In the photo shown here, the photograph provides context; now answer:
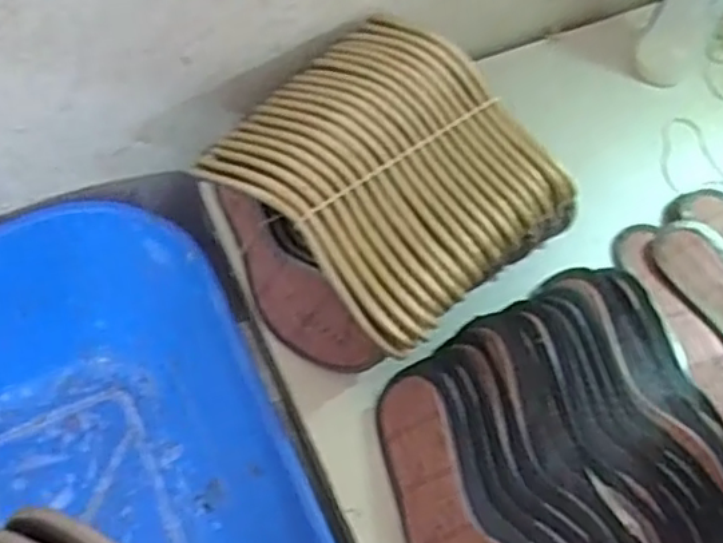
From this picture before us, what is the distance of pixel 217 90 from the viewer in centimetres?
68.4

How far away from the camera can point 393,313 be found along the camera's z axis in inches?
20.39

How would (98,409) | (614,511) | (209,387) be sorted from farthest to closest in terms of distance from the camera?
(98,409) > (209,387) > (614,511)

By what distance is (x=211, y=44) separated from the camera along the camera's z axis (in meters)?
0.634

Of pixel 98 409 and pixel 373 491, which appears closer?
pixel 373 491

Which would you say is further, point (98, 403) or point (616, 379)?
point (98, 403)

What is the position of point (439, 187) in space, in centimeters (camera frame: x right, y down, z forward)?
(5.6, -6.0, 57.6)

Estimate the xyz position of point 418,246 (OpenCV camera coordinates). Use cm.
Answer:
(3.9, -1.7, 54.6)

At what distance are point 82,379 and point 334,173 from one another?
1.206 ft

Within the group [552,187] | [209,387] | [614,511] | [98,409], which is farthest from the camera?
[98,409]

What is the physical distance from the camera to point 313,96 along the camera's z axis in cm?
61.7

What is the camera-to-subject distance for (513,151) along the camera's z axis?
591 mm

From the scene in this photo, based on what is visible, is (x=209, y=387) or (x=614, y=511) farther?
(x=209, y=387)

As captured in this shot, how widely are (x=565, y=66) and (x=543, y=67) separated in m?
0.023

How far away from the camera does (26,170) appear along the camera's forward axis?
0.651m

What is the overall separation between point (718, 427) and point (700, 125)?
33.2 cm

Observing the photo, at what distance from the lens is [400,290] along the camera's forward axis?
52.6 centimetres

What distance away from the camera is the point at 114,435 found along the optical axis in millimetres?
762

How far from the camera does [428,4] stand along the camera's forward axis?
691 mm

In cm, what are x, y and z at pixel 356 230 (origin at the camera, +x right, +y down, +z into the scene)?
(-0.4, -2.8, 55.3)

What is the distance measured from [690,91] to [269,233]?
0.449m

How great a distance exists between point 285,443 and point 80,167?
0.293m
